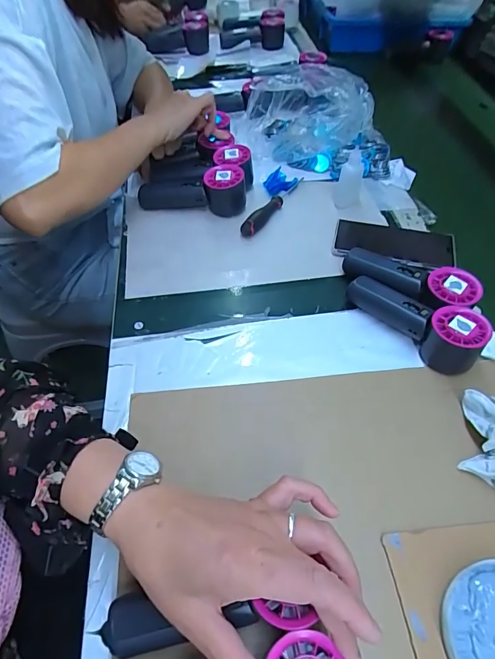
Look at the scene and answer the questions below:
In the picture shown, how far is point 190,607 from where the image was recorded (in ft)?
0.792

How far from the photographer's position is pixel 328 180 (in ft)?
2.182

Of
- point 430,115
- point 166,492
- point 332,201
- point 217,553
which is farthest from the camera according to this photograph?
point 430,115

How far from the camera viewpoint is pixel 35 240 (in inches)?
26.09

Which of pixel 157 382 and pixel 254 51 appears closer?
pixel 157 382

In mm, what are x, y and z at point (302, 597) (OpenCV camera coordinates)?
(31, 149, 224)

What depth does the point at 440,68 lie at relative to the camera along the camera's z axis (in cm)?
104.9

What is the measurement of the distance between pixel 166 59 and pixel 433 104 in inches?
26.24

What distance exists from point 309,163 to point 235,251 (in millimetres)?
235

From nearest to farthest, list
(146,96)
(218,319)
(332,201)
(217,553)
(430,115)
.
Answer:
1. (217,553)
2. (218,319)
3. (332,201)
4. (146,96)
5. (430,115)

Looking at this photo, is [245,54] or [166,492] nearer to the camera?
[166,492]

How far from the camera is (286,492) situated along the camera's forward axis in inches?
11.60

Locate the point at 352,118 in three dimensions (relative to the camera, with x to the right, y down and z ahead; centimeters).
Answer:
(16.2, -32.8, 62.7)

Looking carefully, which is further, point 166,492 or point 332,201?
point 332,201

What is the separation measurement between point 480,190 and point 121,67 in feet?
2.751

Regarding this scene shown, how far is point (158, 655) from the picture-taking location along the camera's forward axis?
291mm

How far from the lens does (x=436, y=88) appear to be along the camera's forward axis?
0.998 meters

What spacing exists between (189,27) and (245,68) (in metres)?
0.207

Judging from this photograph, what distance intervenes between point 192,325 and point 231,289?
7.5cm

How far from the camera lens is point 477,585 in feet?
1.018

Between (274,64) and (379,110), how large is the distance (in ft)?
0.858

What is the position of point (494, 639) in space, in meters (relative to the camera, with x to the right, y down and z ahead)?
(0.179, 0.224, 0.292)

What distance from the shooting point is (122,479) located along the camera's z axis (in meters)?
0.278
